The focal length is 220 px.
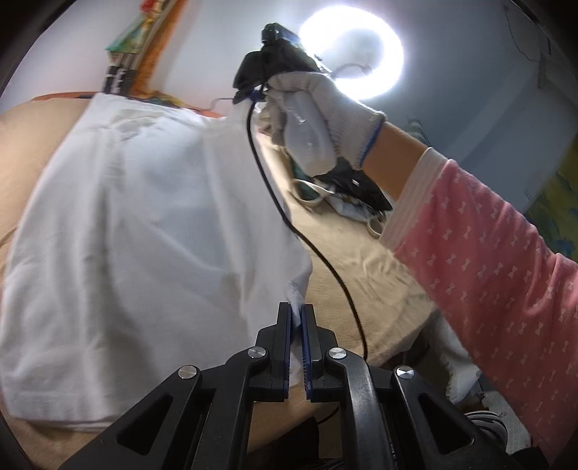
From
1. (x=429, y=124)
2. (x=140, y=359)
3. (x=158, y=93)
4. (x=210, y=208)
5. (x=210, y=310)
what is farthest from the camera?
(x=429, y=124)

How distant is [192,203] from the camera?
9.13 inches

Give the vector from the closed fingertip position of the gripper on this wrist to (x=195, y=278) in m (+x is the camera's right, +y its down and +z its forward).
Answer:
(-0.082, -0.007, 0.050)

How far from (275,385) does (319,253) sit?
25.5 cm

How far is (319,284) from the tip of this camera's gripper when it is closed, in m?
0.149

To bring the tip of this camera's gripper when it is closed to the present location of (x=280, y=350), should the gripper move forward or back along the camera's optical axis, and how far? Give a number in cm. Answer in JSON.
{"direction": "back", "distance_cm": 4.7}

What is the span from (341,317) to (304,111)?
0.745ft

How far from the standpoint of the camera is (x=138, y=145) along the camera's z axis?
0.230 meters

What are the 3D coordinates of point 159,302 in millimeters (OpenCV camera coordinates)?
(-101, 43, 148)

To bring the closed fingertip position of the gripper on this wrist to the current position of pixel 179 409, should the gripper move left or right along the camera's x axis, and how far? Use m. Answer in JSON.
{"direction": "left", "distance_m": 0.032}

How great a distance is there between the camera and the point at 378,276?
1.216 feet

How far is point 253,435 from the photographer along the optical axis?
120 mm

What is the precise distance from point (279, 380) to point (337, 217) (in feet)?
1.271

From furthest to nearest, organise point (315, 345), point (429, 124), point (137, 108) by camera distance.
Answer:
point (429, 124)
point (137, 108)
point (315, 345)

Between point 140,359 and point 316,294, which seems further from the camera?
point 316,294

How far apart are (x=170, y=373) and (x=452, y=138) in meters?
1.392

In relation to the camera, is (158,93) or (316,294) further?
(158,93)

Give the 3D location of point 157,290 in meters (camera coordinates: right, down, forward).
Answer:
(-0.105, 0.034, 0.152)

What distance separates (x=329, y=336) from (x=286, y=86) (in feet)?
0.671

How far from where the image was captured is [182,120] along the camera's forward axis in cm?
34.1

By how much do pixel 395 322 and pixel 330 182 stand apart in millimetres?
275

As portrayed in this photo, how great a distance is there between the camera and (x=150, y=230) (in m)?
0.178

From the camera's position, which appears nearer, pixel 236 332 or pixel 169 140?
pixel 236 332

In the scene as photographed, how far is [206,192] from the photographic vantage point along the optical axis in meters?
0.256

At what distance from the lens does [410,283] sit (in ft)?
1.429

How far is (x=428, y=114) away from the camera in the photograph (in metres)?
0.694

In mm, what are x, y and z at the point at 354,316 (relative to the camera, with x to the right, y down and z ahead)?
(85, 90, 272)
